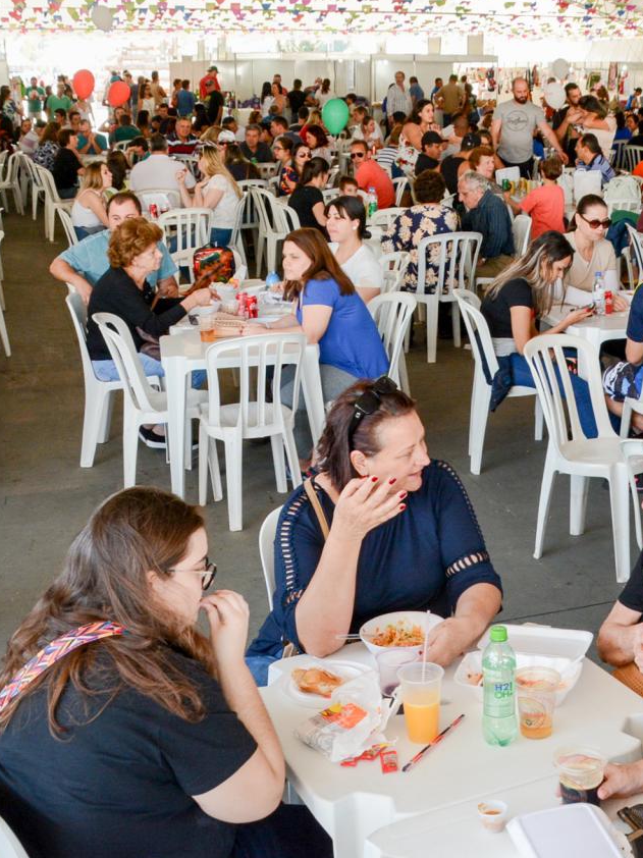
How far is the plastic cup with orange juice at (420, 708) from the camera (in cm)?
196.0
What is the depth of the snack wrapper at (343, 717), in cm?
199.3
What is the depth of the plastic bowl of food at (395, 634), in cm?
225.4
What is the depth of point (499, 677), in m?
1.933
